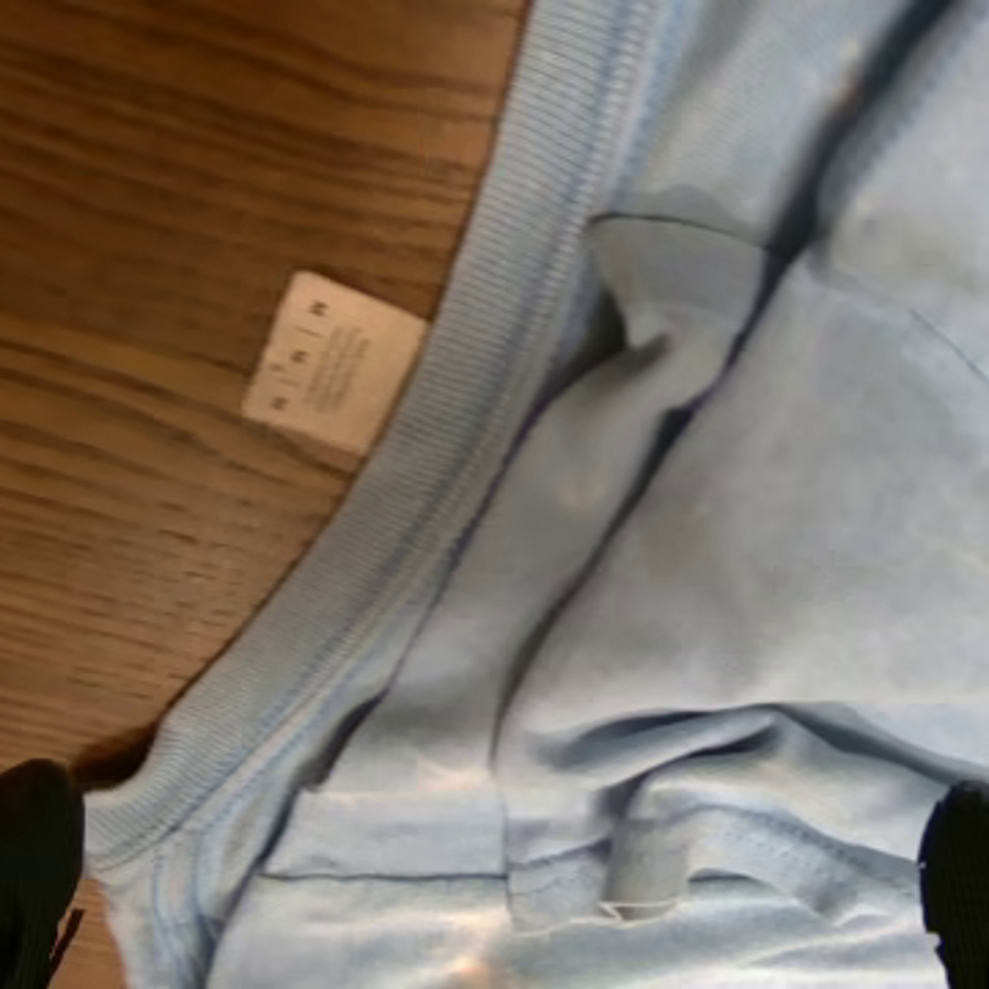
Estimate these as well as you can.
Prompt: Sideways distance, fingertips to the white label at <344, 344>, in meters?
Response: 0.026 m left.

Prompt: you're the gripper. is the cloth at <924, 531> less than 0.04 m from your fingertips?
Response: No

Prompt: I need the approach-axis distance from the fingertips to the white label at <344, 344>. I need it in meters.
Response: 0.071 m in the pointing direction.

